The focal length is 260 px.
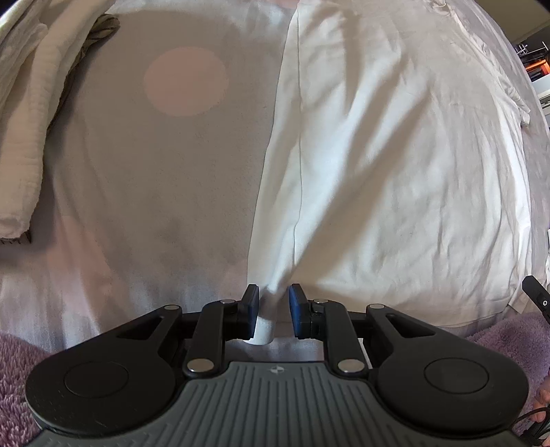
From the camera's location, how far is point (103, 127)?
148 mm

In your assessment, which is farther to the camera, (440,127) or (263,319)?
(440,127)

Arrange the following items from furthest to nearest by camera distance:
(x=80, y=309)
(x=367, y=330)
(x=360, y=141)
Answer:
(x=360, y=141) > (x=80, y=309) > (x=367, y=330)

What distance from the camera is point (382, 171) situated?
0.204 metres

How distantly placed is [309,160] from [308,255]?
0.070m

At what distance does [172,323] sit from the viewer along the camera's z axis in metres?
0.080

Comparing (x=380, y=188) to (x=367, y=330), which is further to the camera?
(x=380, y=188)

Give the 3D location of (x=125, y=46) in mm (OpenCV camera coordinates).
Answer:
(-133, -163, 153)

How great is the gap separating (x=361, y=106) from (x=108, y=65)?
22.7 cm

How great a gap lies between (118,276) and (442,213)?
29.2cm

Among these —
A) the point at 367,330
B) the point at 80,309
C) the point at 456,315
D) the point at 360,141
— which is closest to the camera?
the point at 367,330

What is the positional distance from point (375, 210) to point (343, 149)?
0.183 ft

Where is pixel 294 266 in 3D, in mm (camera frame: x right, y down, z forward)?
(13, 25, 174)

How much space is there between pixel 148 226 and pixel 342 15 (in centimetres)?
29.8

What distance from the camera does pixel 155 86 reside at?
0.160 meters

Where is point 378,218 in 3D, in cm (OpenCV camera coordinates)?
(8.5, -1.0, 20.0)

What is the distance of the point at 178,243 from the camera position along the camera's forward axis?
161mm

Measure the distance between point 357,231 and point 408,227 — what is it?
58 mm

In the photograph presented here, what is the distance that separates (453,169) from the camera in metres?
0.234

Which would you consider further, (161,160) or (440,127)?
(440,127)

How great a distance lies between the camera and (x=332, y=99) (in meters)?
0.194

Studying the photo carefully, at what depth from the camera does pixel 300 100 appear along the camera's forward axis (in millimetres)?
184

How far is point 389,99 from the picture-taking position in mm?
215
